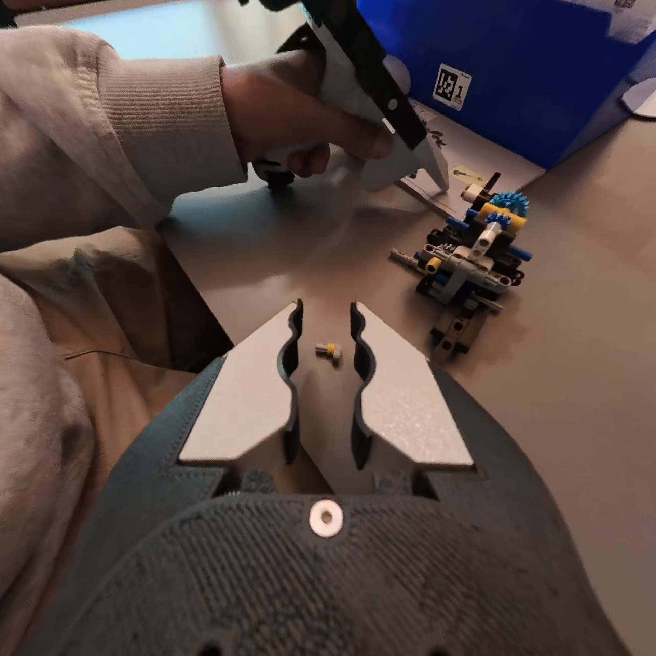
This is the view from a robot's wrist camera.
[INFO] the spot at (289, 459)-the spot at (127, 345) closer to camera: the spot at (289, 459)
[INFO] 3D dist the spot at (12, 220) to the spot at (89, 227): 3.8 cm
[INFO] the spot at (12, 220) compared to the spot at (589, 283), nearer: the spot at (12, 220)
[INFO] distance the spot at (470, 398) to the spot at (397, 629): 5.6 cm
